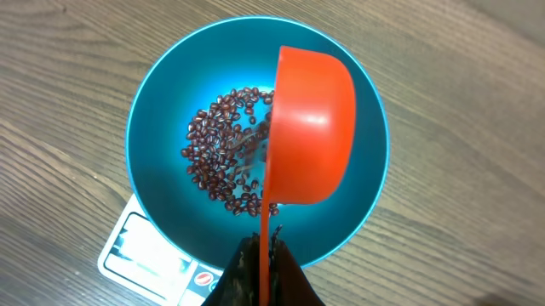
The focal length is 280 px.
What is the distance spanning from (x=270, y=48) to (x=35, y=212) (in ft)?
0.852

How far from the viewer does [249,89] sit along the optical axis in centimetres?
23.8

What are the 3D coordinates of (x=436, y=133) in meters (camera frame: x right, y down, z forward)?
(0.178, -0.020, 0.294)

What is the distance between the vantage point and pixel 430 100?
0.299m

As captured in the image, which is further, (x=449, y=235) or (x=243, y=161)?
(x=449, y=235)

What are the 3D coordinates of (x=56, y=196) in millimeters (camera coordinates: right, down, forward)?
(-200, 42, 256)

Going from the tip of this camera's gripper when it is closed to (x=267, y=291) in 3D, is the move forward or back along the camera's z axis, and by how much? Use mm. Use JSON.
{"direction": "back", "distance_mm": 26}

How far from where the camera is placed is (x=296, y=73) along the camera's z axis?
0.098 meters

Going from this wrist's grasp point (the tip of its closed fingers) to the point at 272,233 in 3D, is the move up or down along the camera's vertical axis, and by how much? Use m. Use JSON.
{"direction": "down", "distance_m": 0.029}

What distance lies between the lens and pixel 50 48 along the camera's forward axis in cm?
27.5

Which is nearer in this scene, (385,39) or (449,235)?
(449,235)

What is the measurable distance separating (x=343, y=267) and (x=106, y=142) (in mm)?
261

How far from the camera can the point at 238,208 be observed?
0.738 ft

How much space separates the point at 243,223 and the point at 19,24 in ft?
0.989

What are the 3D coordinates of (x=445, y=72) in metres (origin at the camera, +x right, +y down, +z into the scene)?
(0.195, -0.088, 0.305)

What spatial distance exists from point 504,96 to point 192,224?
1.161 feet

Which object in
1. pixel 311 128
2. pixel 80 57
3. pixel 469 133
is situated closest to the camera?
pixel 311 128

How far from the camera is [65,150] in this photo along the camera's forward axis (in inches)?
10.33

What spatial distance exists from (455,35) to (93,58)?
39.3 centimetres

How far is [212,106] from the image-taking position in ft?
0.759

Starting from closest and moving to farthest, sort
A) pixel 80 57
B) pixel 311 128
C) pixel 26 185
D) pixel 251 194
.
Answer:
1. pixel 311 128
2. pixel 251 194
3. pixel 26 185
4. pixel 80 57

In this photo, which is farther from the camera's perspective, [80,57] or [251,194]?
[80,57]

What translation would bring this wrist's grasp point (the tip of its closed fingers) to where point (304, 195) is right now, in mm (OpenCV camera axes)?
(13, -18, 9)

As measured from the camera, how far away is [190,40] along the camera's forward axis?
7.03 inches

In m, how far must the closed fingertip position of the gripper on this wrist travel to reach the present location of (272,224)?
0.129

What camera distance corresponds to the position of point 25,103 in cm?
26.5

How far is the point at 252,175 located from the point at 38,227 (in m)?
0.205
